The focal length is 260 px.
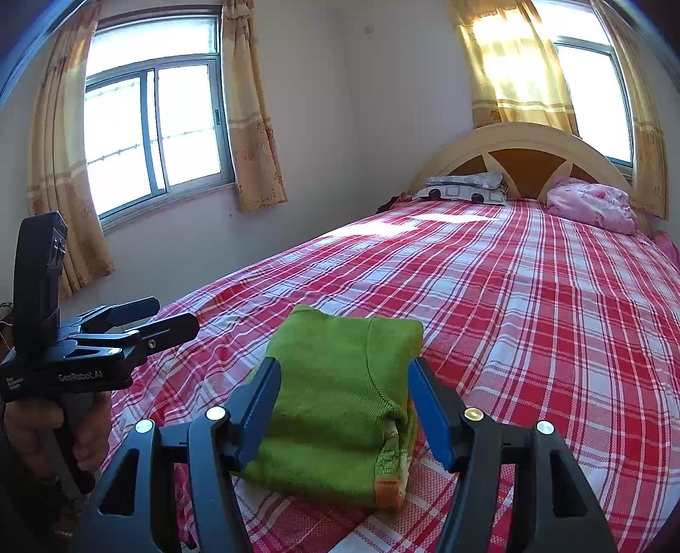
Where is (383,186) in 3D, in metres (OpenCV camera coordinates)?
(0.354, -0.933, 2.150)

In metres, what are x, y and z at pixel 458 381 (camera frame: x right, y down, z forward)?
(0.146, 0.112, 0.292)

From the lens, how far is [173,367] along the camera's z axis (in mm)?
387

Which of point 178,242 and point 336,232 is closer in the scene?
point 336,232

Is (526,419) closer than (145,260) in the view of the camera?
Yes

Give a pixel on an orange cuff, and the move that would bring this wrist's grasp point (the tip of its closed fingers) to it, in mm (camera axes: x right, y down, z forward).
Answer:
(389, 494), offset (34, 115, 22)

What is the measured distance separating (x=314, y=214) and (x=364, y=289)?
149.7cm

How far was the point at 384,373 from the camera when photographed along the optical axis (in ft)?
0.872

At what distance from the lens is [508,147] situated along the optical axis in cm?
127.4

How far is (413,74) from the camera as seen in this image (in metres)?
1.461

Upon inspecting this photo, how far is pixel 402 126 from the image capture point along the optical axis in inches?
69.63

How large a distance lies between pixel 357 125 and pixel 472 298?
2.215 metres

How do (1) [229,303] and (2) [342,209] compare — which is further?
(2) [342,209]

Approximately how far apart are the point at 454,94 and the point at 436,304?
6.056ft

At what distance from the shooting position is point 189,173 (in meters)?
1.277

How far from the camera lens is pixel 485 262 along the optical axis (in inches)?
22.64

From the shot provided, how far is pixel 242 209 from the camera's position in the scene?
144.9 cm

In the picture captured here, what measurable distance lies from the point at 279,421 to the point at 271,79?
6.666 feet
